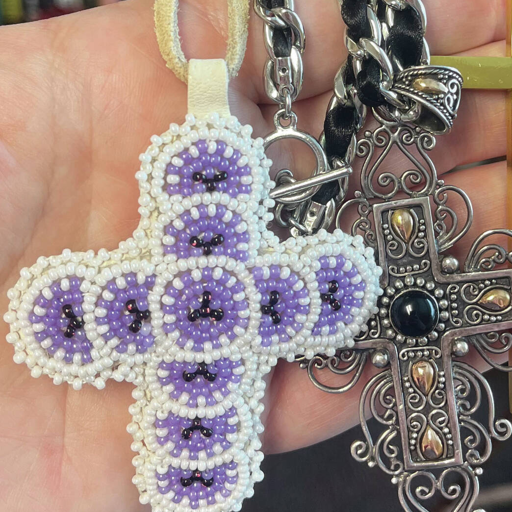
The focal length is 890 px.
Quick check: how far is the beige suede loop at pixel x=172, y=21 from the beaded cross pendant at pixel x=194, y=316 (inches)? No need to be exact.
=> 2 inches
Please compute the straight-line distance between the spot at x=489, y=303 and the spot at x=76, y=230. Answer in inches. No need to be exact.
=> 3 inches
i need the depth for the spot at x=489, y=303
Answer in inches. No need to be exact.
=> 6 inches
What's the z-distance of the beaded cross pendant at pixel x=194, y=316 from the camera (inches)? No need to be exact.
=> 5 inches
